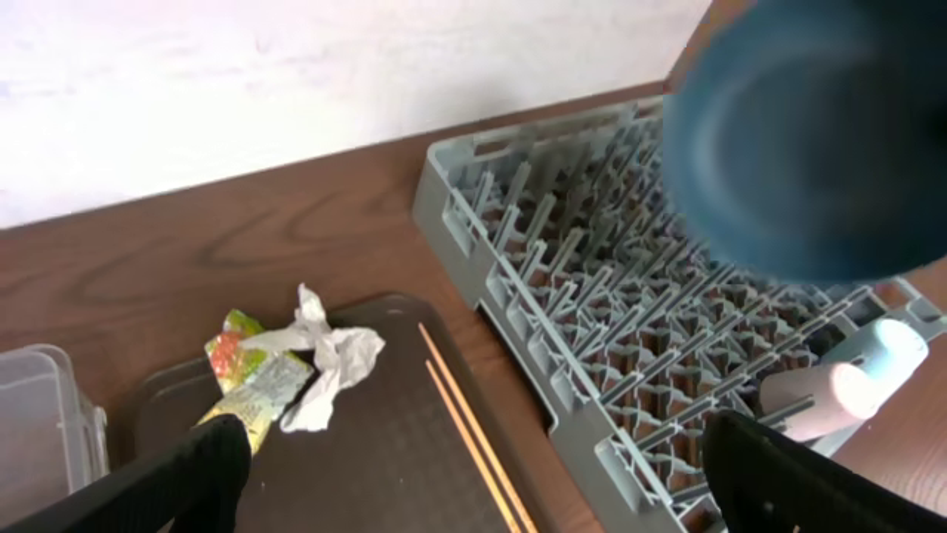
The distance separating the white crumpled tissue at (333, 356) from the fingertips is 338 millimeters.
The crumpled yellow-green wrapper at (253, 376) has a depth from the camera of 423 millimeters.
The horizontal offset in the image from the tool tip to the crumpled yellow-green wrapper at (253, 376) is 197 millimeters to the left.
